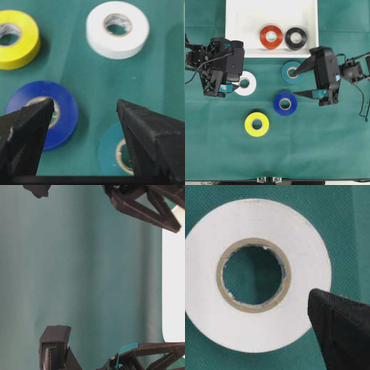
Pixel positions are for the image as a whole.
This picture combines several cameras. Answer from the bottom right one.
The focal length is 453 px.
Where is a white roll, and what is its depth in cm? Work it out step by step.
Pixel: (201, 274)
Opposite edges: (216, 343), (287, 206)
Apparent span = √((287 - 216)² + (343 - 206)²) = 154 px
Actual span ≈ 7.6 cm
Distance from the camera = focal length · actual span / apparent span = 453 · 7.6 / 154 = 22.4 cm
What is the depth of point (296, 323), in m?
0.223
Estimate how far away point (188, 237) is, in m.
0.224
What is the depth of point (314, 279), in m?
0.223
